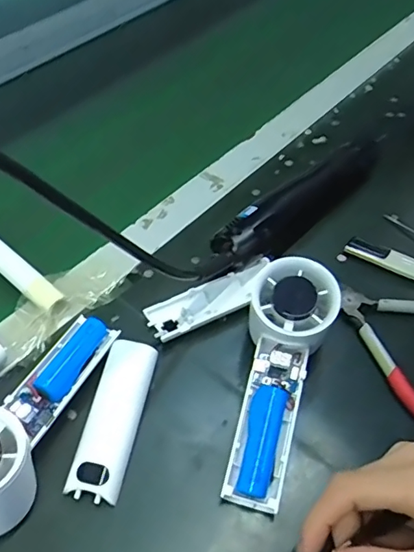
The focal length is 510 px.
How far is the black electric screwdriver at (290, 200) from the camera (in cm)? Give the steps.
Opposite edges: (233, 257), (375, 140)
Physical span across the view: about 15.8 cm
Span in pixels = sqrt((375 - 233)^2 + (257 - 140)^2) = 184 px
Depth = focal length * physical span / span in pixels = 510 * 15.8 / 184 = 43.8 cm
